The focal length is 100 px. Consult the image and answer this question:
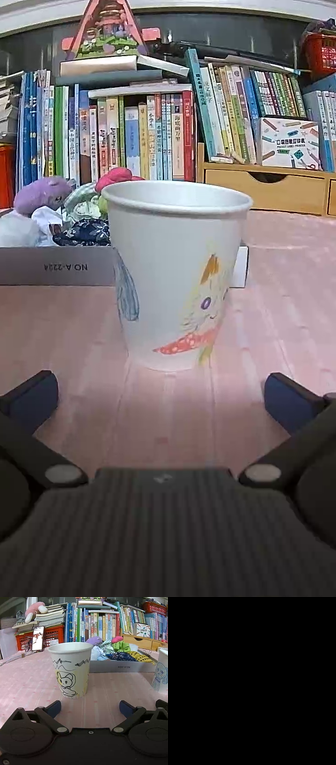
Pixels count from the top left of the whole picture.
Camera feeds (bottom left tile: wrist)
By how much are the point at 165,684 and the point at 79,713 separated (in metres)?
0.186

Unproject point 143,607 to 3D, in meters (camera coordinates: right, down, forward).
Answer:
(0.490, -0.620, 0.514)

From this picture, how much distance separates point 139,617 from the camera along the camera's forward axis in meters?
0.506

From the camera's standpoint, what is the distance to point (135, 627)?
0.515 m

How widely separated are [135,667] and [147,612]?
0.664 meters

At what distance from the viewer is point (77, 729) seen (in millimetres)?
64

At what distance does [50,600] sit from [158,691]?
1.056 m

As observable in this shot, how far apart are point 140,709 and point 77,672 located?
9.9cm

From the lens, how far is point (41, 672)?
26.8cm

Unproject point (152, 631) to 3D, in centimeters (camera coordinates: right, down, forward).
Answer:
(49.4, -36.4, 49.9)

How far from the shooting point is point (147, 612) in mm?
496

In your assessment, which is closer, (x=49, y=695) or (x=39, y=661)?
(x=49, y=695)

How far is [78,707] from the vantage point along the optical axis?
155 mm

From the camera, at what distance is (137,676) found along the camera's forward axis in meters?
0.233

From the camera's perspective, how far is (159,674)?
0.530 ft

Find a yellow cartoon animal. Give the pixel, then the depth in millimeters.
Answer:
[66,682], 154 millimeters

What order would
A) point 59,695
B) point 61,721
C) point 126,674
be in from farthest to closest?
point 126,674 > point 59,695 > point 61,721

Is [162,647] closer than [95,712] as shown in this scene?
No
